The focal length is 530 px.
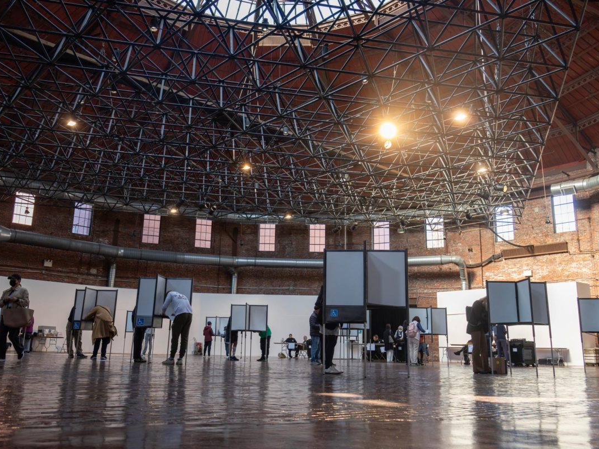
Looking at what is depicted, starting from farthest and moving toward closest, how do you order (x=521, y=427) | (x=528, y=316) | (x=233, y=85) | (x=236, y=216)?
(x=236, y=216) → (x=233, y=85) → (x=528, y=316) → (x=521, y=427)

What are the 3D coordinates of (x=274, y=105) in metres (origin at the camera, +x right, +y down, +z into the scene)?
(-0.85, -4.09, 18.15)

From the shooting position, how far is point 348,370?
10.7 metres

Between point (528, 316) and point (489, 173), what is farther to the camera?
point (489, 173)

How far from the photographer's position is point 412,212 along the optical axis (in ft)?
93.8

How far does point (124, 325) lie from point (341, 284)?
21.7m

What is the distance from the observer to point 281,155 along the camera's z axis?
836 inches

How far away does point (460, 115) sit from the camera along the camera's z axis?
17308mm

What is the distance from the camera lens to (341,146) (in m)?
19.9

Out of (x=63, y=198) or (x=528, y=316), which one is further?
(x=63, y=198)

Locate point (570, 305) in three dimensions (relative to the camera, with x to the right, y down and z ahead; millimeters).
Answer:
(11477, 3410, 22483)

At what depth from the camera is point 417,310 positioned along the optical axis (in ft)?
72.5

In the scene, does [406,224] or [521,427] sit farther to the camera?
[406,224]

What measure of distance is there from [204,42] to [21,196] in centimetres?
1137

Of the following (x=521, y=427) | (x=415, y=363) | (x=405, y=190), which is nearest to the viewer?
(x=521, y=427)

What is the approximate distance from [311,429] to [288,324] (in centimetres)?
2762

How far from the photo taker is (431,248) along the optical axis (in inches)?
1241

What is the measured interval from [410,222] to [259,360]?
53.4 ft

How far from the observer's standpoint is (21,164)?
26.6m

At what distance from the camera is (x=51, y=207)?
1122 inches

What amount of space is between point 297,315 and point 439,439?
1099 inches

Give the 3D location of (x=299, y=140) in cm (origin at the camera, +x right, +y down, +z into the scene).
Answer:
(0, -313, 1970)

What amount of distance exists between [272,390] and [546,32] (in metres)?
19.2
